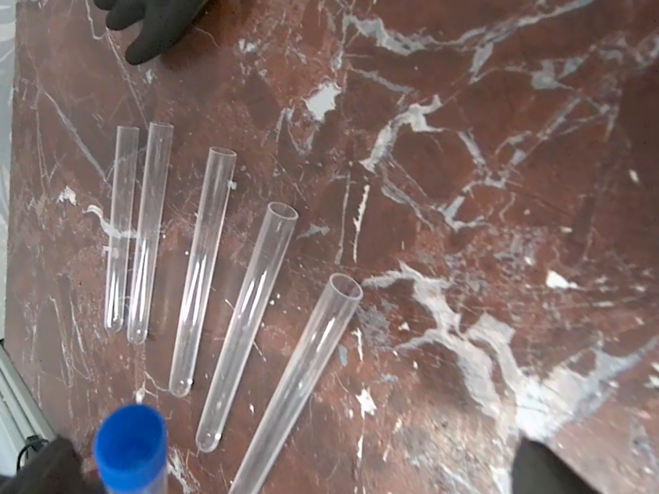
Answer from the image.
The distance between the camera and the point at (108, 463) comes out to 10.8 cm.
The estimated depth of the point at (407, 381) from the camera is 20.3 cm.
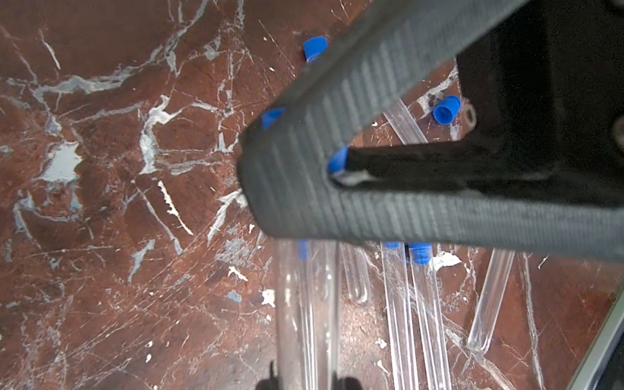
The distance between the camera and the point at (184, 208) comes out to 20.2 cm.
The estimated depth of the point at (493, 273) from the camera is 28.6 cm.
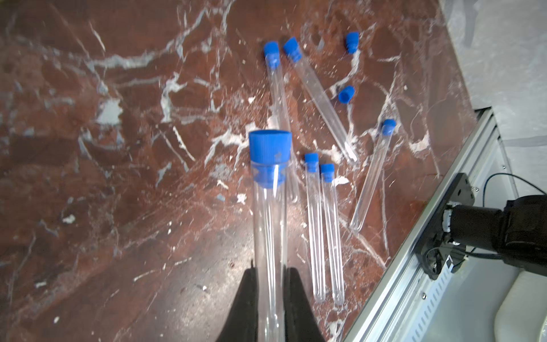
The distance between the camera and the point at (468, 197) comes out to 38.1 cm.
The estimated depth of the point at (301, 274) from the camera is 22.0 cm.
